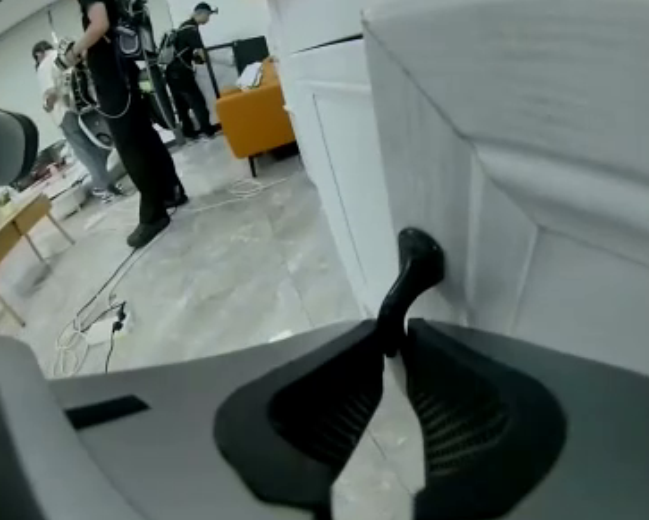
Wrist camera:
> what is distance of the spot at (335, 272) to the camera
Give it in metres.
0.96 metres
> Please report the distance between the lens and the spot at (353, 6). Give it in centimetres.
12 centimetres
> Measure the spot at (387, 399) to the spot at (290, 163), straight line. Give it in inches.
65 inches
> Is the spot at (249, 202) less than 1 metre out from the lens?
no
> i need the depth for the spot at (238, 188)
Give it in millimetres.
1768 millimetres
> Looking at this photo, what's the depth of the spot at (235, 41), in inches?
100 inches
